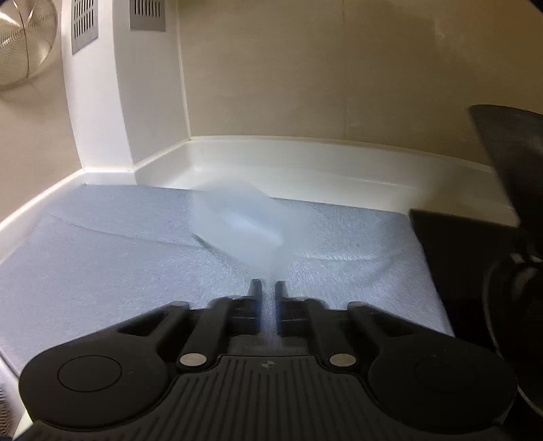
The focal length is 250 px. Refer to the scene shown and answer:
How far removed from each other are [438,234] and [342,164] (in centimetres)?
18.2

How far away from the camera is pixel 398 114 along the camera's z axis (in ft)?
1.004

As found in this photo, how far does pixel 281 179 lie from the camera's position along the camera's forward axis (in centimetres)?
38.6

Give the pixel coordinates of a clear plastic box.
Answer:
(237, 224)

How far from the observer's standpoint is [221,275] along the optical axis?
0.189 metres

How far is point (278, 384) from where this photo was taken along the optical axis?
4.9cm

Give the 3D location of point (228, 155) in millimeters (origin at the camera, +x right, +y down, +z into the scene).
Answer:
(-68, -121, 414)

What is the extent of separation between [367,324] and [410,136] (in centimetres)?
34.2

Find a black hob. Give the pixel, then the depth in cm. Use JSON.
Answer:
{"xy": [448, 244], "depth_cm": 21.2}

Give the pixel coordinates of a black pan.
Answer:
(509, 152)

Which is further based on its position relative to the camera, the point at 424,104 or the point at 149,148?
the point at 149,148

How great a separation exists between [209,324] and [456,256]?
0.233 meters

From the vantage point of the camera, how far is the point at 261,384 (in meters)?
0.049

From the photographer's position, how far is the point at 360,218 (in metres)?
0.230

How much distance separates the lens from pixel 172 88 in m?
0.360

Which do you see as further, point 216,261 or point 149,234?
point 149,234

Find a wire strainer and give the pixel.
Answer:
(20, 44)

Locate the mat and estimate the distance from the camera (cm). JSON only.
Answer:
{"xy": [101, 254], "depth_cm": 22.1}

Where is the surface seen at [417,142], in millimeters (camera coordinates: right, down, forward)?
(219, -126, 316)

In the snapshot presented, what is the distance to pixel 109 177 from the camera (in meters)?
0.334

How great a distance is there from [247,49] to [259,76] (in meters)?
0.049

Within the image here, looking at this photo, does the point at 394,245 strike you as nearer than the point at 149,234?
Yes
